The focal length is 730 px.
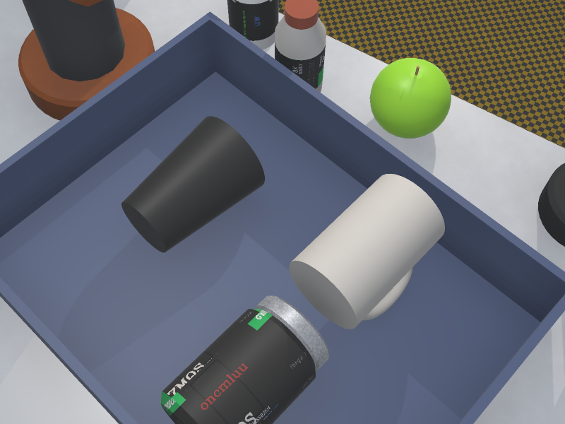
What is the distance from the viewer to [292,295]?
0.610 metres

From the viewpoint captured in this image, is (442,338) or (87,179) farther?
(87,179)

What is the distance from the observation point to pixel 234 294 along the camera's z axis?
61.0 cm

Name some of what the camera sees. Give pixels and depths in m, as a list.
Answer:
- cup (194, 184): 0.584 m
- mug (369, 251): 0.522 m

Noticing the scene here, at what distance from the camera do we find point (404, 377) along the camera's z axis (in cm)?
57.6

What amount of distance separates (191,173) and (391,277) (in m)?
0.181

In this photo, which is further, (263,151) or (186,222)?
(263,151)

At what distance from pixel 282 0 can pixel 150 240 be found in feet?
3.939

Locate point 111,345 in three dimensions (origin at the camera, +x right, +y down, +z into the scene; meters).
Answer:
(-0.138, 0.108, 0.587)

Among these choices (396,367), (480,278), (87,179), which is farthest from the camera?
(87,179)

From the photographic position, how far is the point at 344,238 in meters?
0.528

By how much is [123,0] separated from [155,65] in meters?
0.176

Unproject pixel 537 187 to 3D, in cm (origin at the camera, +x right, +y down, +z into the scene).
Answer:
(23.4, -2.2, 66.8)

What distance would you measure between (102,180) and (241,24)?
207 millimetres

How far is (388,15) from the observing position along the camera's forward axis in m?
1.666

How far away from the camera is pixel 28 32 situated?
759mm

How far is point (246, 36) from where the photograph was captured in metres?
0.731

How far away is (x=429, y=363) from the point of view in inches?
22.88
